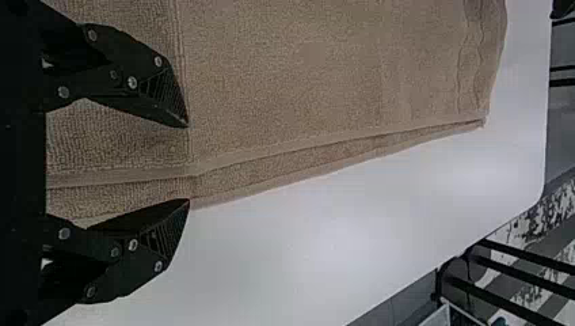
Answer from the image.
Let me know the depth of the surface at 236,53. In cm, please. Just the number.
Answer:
23.0
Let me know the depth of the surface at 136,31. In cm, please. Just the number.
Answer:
19.2
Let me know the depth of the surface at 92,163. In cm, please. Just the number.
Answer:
18.8
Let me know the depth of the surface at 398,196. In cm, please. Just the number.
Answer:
35.3
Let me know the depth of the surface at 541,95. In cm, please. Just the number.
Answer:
52.4
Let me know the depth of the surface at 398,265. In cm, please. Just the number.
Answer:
36.3
